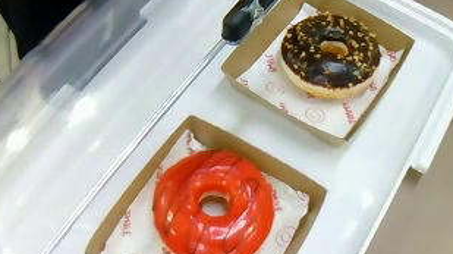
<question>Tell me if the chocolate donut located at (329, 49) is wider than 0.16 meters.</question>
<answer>no</answer>
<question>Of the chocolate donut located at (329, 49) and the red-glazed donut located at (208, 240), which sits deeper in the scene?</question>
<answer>the chocolate donut</answer>
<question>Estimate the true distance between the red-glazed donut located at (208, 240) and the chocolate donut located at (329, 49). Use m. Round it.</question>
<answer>roughly 0.21 meters</answer>
